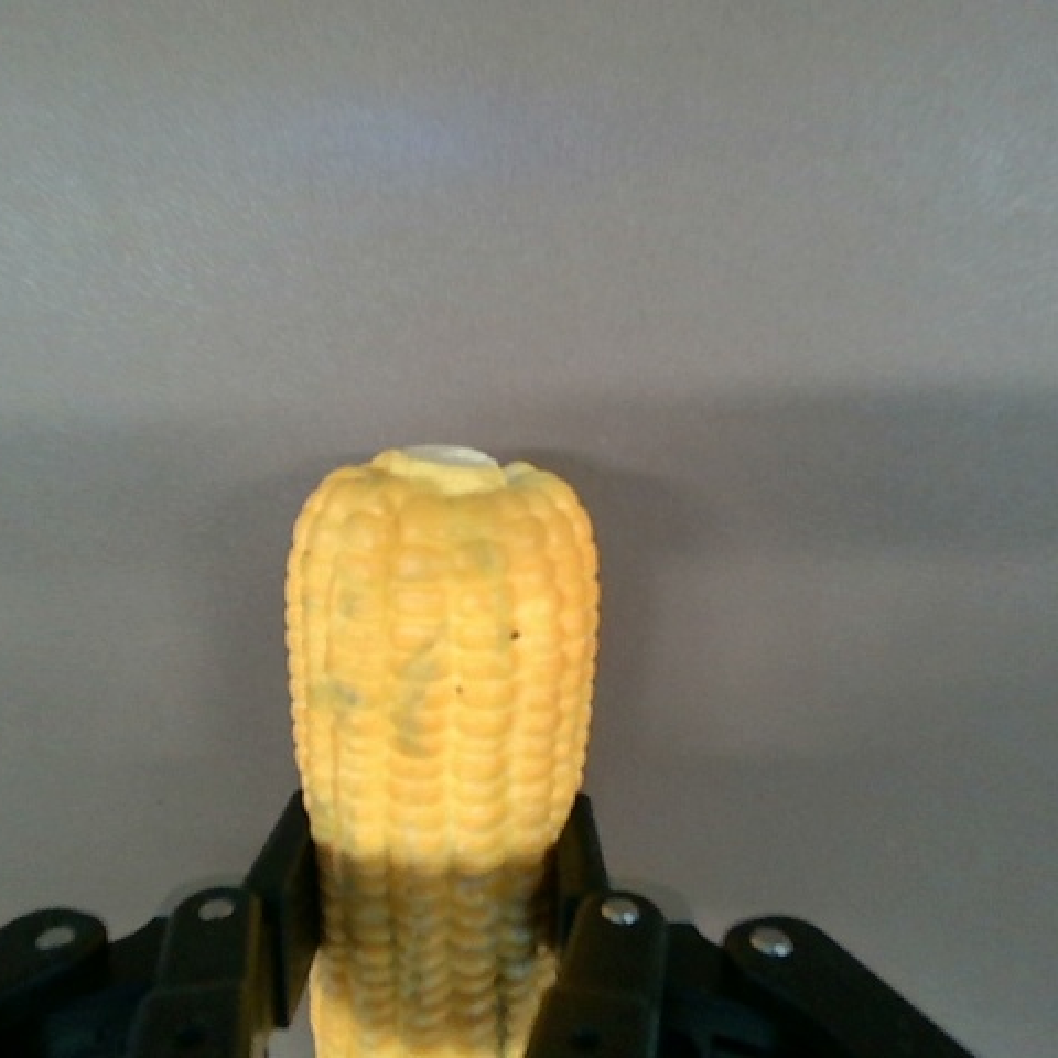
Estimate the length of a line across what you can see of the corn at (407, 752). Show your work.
True span: about 4.6 cm
Opposite edges: (296, 752), (583, 752)
Span in the image = 583 - 296 = 287 px
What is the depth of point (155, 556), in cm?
16.7
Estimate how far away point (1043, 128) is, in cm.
14.2
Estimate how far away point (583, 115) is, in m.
0.145
